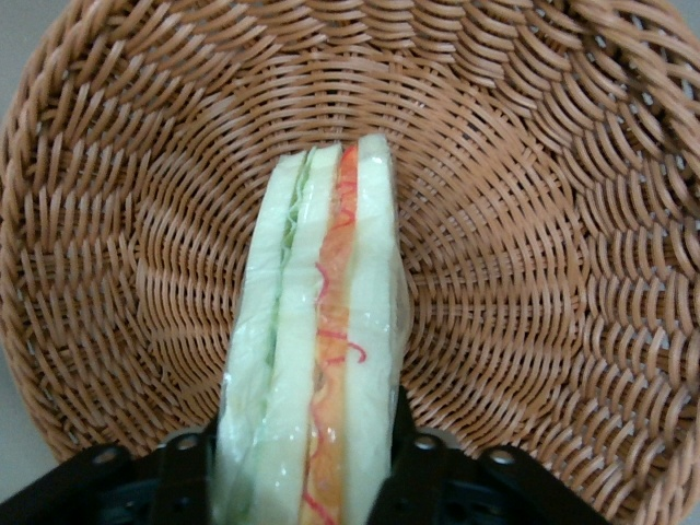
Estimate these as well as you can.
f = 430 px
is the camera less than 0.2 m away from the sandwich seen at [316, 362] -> yes
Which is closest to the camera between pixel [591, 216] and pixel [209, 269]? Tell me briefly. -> Pixel [591, 216], I think.
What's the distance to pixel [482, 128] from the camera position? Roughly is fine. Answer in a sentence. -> It's 0.17 m away.
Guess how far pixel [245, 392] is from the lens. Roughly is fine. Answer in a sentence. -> That's 0.12 m.
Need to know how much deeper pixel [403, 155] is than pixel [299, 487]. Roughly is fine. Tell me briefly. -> Just about 0.07 m.
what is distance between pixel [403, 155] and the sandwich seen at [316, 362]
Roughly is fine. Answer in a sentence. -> That's roughly 0.10 m.
